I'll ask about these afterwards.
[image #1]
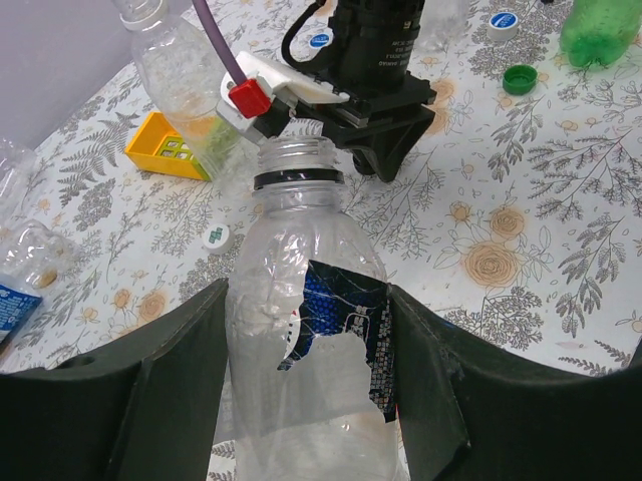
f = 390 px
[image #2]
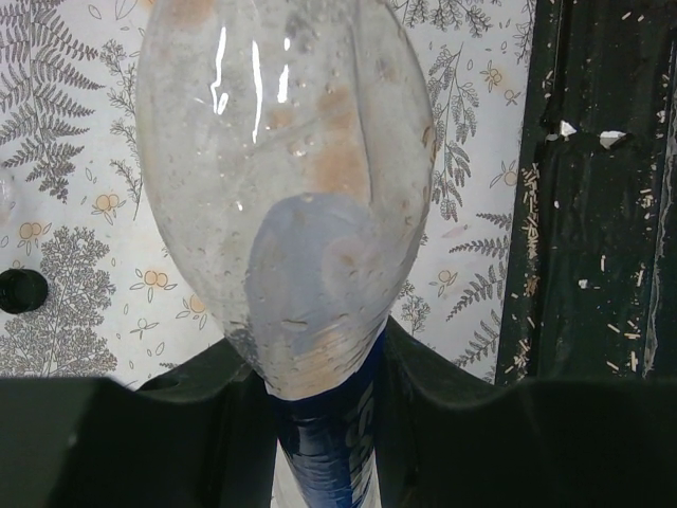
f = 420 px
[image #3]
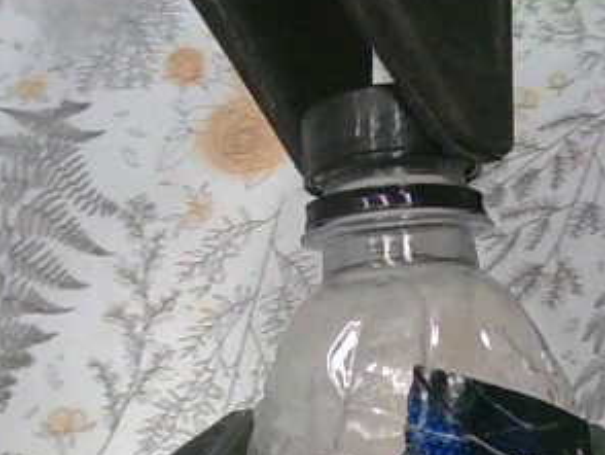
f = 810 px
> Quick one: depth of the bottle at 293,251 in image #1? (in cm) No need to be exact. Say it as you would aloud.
eleven centimetres
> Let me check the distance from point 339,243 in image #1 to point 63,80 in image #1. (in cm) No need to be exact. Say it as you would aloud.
sixty-two centimetres
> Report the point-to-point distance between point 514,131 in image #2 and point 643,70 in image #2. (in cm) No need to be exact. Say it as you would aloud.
nine centimetres
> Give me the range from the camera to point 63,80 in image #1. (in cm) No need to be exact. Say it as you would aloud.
fifty-six centimetres
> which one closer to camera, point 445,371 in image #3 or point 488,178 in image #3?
point 445,371 in image #3
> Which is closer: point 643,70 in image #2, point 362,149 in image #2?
point 362,149 in image #2
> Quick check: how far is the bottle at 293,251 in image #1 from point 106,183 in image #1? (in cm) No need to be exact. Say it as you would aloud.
forty-five centimetres
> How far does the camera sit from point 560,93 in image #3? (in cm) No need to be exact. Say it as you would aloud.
thirty-seven centimetres
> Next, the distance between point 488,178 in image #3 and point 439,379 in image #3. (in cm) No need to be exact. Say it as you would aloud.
twenty-six centimetres
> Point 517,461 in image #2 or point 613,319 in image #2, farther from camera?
point 613,319 in image #2
